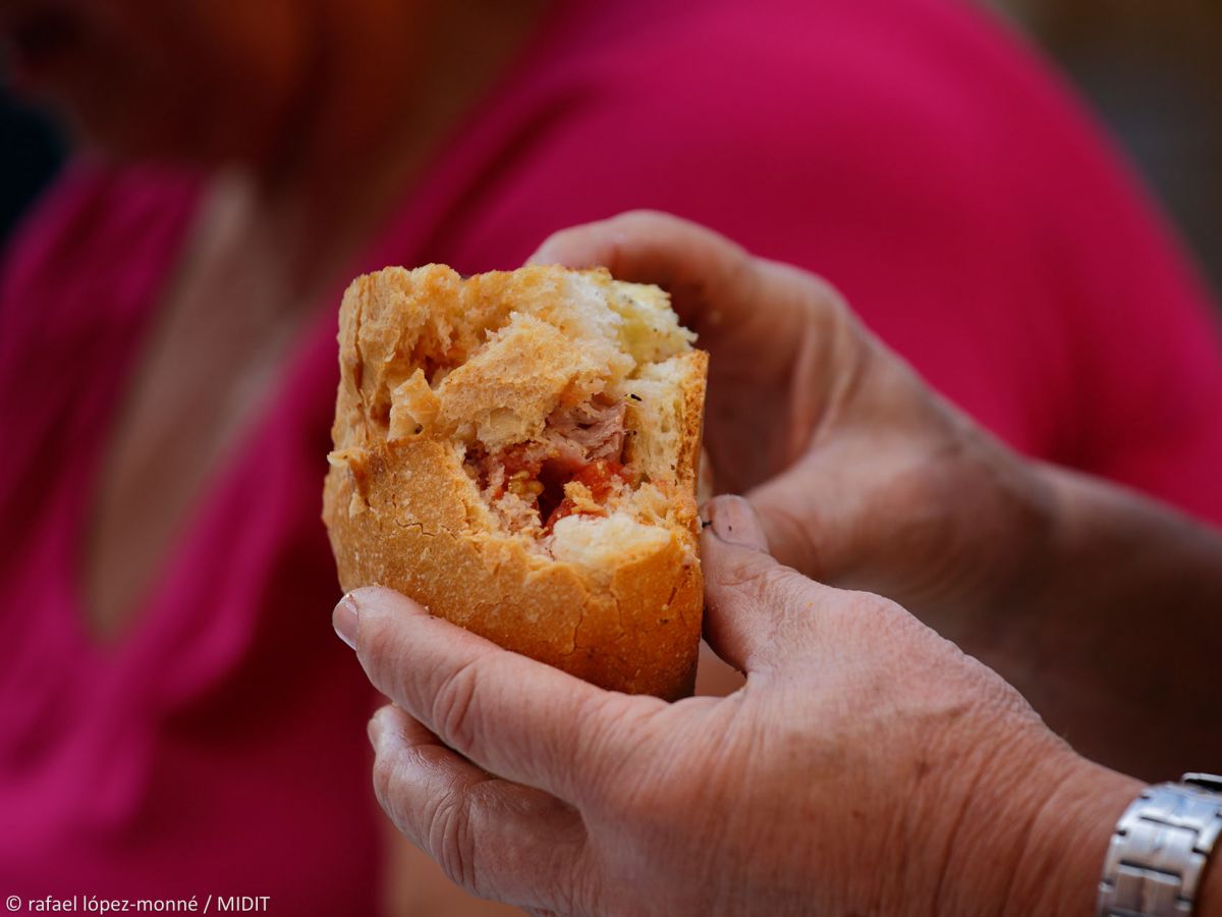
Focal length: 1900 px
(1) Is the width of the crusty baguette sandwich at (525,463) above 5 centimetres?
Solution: Yes.
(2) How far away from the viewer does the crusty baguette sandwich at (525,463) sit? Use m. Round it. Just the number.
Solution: 0.41
